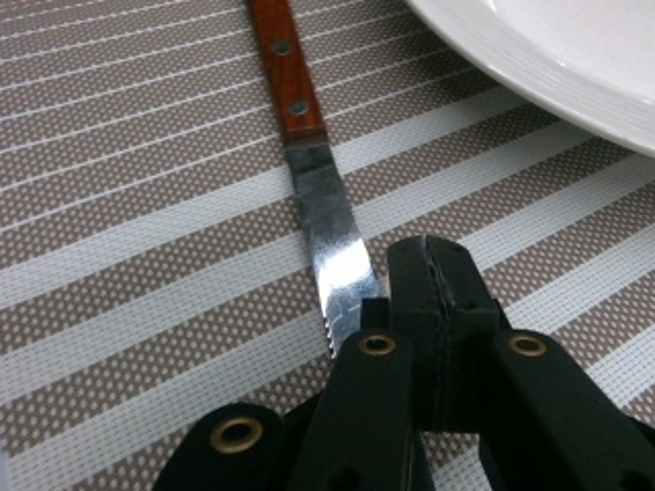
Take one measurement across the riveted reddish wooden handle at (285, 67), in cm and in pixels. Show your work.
Real size ≈ 1.2 cm
Endpoints: (268, 72), (303, 62)
Apparent size = √((303 - 268)² + (72 - 62)²) = 36 px
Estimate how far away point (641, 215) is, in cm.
13.3
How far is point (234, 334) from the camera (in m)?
0.106
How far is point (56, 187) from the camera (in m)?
0.122
